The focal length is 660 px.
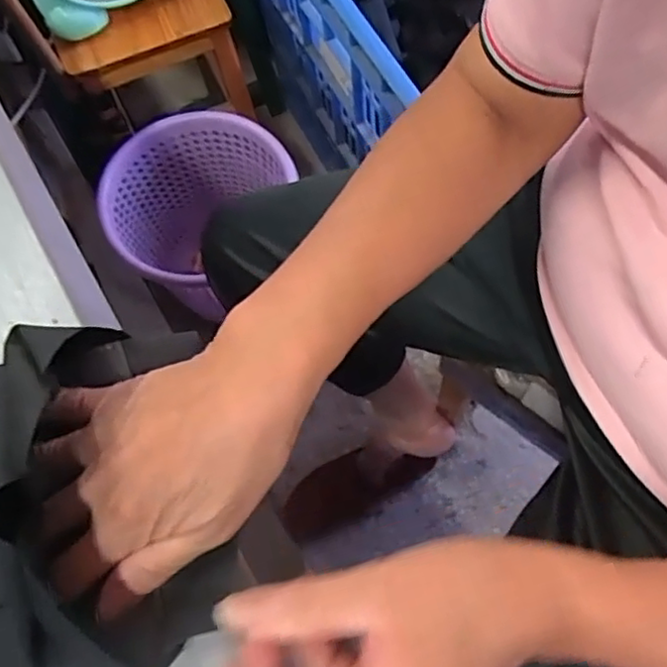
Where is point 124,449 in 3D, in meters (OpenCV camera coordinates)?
(-0.089, 0.050, 0.289)

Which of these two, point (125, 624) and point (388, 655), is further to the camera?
point (125, 624)

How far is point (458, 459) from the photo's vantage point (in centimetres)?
103.6

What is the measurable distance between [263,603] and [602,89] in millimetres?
267

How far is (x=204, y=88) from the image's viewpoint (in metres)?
1.33

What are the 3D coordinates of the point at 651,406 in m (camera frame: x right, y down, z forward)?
(0.169, 0.039, 0.341)

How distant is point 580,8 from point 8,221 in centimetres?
33.0

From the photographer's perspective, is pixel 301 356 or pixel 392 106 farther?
pixel 392 106

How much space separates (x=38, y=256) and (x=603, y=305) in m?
0.32

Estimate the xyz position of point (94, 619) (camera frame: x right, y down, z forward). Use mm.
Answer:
(-100, 121, 286)

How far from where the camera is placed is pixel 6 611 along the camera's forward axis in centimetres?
29.1

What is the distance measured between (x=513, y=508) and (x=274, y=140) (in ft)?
2.13

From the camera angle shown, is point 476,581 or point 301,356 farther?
point 301,356

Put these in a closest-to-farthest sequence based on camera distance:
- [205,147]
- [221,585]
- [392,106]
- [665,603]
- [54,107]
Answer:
1. [665,603]
2. [221,585]
3. [392,106]
4. [54,107]
5. [205,147]

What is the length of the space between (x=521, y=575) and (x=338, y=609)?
74 millimetres

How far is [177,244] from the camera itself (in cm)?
117.3

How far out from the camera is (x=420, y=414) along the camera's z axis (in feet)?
2.87

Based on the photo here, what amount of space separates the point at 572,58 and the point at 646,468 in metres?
0.22

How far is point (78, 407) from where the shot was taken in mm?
319

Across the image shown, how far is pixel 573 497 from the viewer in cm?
41.5

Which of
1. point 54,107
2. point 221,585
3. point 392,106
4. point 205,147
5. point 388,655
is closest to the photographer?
point 388,655

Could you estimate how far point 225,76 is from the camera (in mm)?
970

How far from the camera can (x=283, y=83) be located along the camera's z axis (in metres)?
1.27
